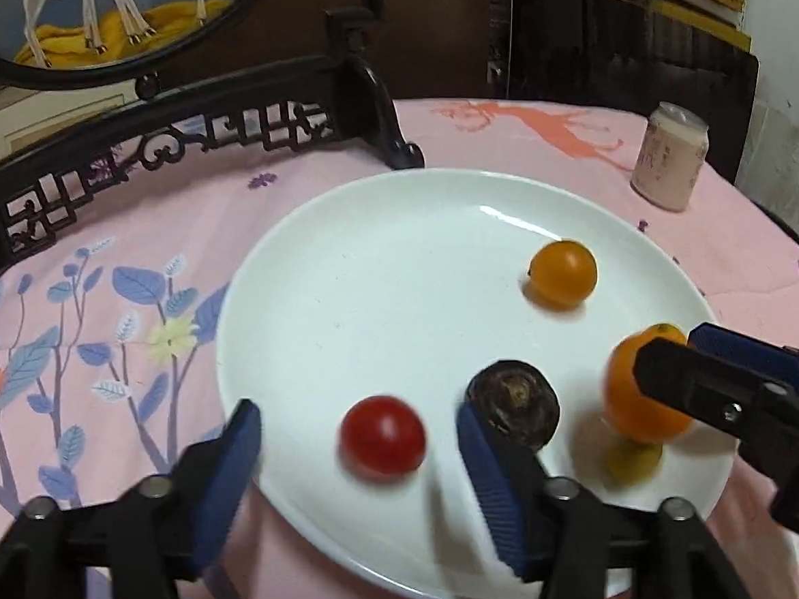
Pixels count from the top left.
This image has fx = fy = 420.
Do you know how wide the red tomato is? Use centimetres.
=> about 3.1cm
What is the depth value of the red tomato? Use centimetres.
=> about 14.1cm
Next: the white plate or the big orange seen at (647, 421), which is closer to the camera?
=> the big orange
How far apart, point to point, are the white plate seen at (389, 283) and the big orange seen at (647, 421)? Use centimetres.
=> about 15.2cm
